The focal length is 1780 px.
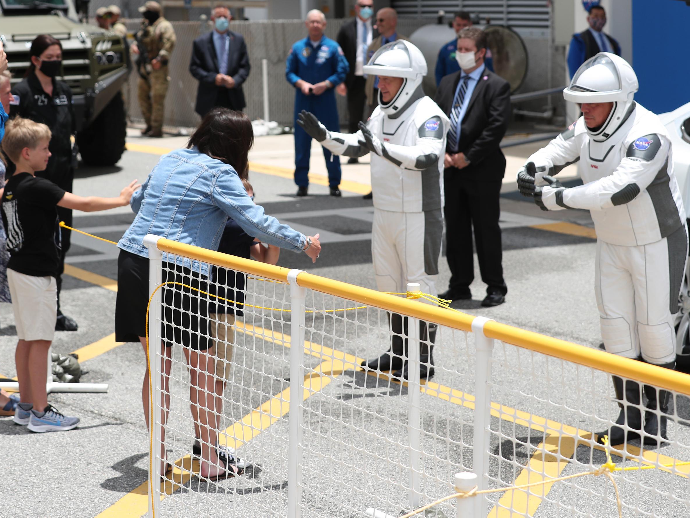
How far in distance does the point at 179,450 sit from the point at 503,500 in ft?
8.63

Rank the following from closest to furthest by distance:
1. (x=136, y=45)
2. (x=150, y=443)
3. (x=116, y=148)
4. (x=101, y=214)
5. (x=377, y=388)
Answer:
(x=377, y=388), (x=150, y=443), (x=101, y=214), (x=116, y=148), (x=136, y=45)

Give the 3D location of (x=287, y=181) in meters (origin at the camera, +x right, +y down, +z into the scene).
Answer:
(-0.80, -1.07, 24.73)

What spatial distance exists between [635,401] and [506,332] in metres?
4.79

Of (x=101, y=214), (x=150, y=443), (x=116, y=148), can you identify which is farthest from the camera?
(x=116, y=148)

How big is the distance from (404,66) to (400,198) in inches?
32.0

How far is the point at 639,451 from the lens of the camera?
866cm

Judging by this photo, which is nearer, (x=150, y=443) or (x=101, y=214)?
(x=150, y=443)

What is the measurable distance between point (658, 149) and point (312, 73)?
1433 centimetres

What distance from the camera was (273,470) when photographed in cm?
701

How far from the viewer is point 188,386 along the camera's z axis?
840 cm

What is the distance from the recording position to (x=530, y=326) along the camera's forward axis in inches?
508

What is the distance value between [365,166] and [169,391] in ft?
63.7

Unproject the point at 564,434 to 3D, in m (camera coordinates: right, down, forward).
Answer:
(0.59, 0.47, 4.75)

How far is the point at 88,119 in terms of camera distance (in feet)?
77.7

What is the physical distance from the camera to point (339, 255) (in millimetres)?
16922

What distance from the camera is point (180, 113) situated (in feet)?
118

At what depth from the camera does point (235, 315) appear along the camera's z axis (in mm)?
6629

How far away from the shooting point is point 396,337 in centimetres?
944

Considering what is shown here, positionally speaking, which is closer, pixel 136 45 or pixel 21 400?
pixel 21 400

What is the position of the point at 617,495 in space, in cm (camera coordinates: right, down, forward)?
(67, 58, 437)

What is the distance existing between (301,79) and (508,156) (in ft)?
20.5

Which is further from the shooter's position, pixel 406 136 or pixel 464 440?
pixel 406 136
